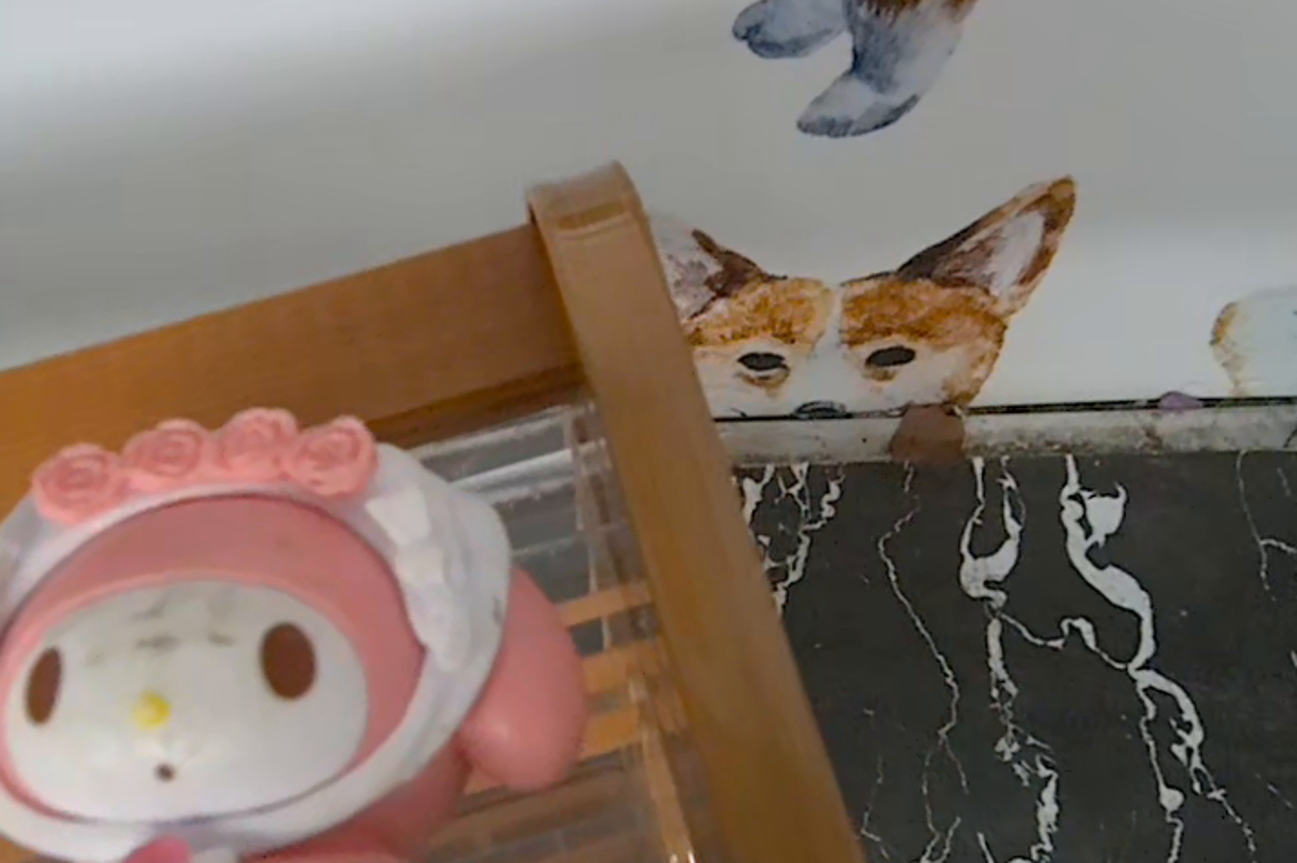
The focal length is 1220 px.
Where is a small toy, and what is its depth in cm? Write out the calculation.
Location: (241, 645)
Opposite edges: (6, 839), (574, 762)
Size in pixels = √((574 - 6)² + (839 - 762)²) = 573 px
Physical size ≈ 4.6 cm
Distance from the camera = focal length × physical size / size in pixels = 1220 × 4.6 / 573 = 9.8 cm
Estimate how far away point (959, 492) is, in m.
0.455
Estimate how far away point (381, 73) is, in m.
0.339
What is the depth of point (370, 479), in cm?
10.6
